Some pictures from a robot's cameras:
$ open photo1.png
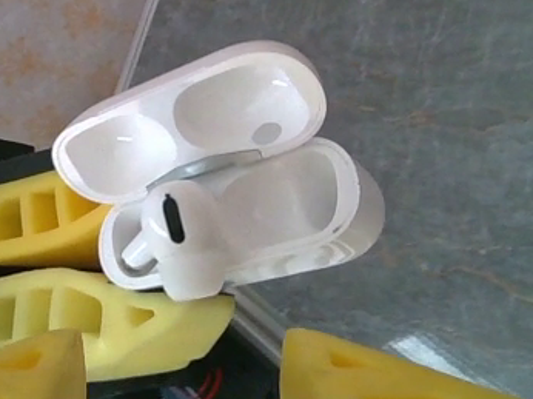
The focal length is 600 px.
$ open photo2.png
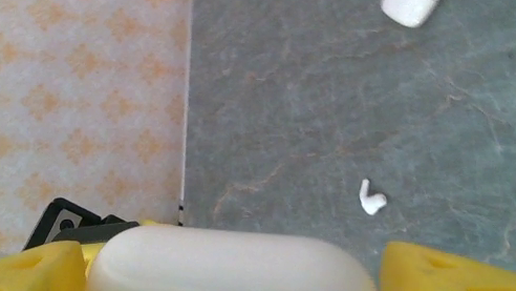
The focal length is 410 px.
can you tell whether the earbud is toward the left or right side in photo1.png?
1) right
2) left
2)
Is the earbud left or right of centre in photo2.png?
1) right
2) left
1)
